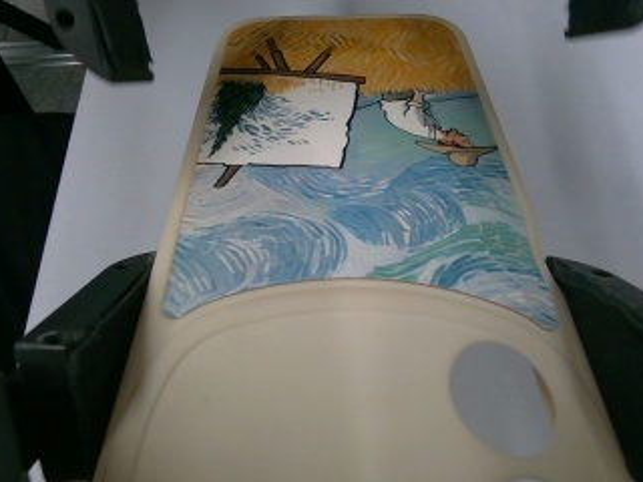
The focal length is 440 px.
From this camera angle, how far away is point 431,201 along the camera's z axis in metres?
0.088

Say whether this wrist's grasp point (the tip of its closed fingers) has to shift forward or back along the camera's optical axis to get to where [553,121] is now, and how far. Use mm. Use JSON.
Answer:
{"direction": "forward", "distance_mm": 100}

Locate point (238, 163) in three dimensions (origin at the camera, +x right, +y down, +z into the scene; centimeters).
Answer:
(-1.8, -1.6, 9.3)

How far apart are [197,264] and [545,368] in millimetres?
62

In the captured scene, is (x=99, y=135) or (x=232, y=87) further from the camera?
(x=99, y=135)

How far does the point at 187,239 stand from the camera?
82 mm

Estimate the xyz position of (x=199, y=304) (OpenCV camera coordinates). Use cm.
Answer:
(-2.1, 1.1, 7.5)

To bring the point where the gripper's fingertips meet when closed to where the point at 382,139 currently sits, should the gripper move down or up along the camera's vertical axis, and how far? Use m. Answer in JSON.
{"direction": "up", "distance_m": 0.029}

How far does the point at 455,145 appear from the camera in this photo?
0.096 m

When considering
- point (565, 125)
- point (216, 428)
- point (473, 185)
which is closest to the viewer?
point (216, 428)

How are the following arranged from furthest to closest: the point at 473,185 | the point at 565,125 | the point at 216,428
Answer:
the point at 565,125 > the point at 473,185 > the point at 216,428

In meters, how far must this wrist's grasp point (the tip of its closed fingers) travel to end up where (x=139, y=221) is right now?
0.125

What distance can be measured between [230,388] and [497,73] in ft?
0.714

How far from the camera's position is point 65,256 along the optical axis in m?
0.193

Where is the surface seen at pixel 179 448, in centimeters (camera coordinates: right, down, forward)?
(-2.1, 3.1, 6.4)

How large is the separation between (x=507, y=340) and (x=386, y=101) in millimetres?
60

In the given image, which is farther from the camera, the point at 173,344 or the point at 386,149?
the point at 386,149

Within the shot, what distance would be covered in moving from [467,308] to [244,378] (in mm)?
39

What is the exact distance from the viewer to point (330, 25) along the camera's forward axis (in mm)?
131

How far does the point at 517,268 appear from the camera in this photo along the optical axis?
80 mm

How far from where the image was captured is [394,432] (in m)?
0.065

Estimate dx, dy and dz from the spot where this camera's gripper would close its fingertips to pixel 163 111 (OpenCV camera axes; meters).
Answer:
(-0.087, -0.074, 0.111)

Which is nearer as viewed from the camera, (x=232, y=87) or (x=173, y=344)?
(x=173, y=344)

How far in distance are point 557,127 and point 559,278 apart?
0.156 metres

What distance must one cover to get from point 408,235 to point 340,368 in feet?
0.094

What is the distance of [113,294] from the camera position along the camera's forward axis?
72mm

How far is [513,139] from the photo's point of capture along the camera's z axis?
0.209 meters
